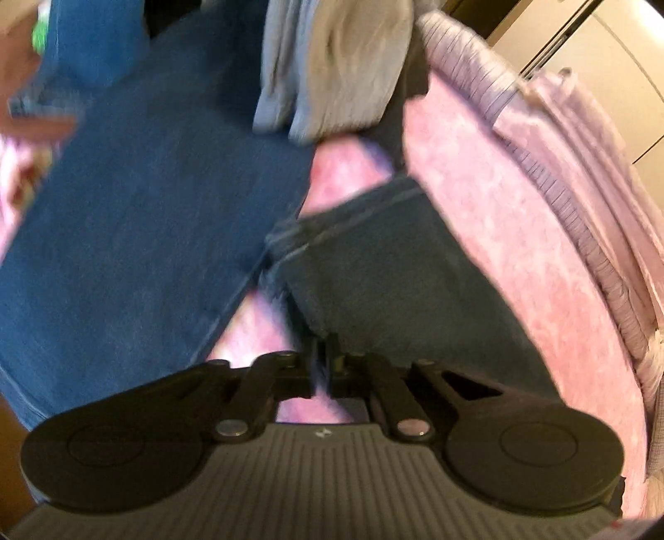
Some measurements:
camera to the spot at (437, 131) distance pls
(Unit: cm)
39.3 centimeters.
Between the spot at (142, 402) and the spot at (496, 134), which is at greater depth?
The spot at (496, 134).
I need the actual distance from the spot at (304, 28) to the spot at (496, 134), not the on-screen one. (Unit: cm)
56.6 centimeters.
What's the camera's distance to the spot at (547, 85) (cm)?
42.8 centimeters.
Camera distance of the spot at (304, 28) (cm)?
14.1 centimeters.
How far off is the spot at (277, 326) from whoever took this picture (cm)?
16.1 centimeters.
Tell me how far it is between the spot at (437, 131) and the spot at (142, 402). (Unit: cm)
44.8 centimeters.
